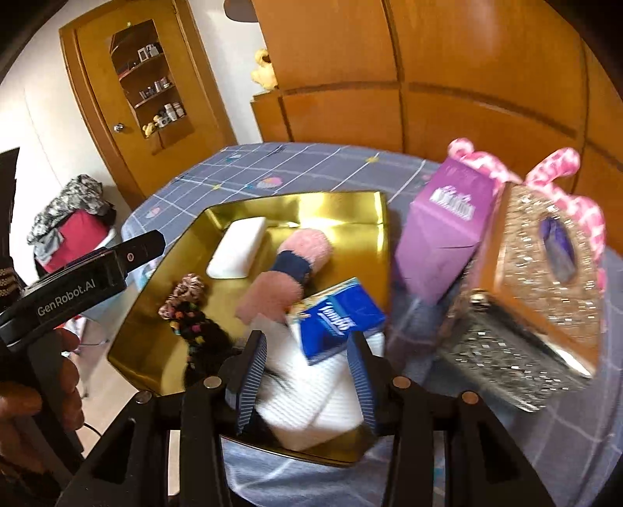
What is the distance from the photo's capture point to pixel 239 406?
70mm

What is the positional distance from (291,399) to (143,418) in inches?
5.28

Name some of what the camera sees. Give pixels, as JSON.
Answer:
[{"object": "glittery tissue box", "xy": [545, 281]}]

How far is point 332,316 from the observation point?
191 mm

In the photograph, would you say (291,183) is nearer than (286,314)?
No

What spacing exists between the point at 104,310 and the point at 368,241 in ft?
5.652

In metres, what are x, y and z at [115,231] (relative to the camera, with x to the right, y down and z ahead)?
(-1.150, -0.248, 1.109)

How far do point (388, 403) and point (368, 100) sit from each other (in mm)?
575

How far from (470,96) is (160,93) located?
2.829 m

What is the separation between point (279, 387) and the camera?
17.7cm

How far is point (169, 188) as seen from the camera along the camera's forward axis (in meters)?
0.680

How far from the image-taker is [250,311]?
0.209m

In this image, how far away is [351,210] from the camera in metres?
0.298

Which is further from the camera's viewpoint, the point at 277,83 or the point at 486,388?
the point at 277,83

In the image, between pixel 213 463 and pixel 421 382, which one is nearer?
pixel 213 463

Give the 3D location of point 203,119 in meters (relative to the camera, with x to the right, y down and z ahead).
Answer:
(-0.807, -1.206, 1.507)

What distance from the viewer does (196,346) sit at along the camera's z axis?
8.19 inches

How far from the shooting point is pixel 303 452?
146 mm
